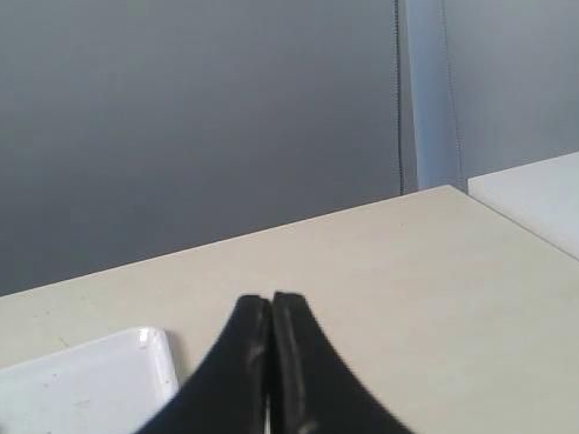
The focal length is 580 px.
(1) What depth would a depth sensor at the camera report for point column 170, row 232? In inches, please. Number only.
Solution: 38.3
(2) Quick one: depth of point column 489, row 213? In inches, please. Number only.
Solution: 26.2
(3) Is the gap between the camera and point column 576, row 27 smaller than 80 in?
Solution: Yes.
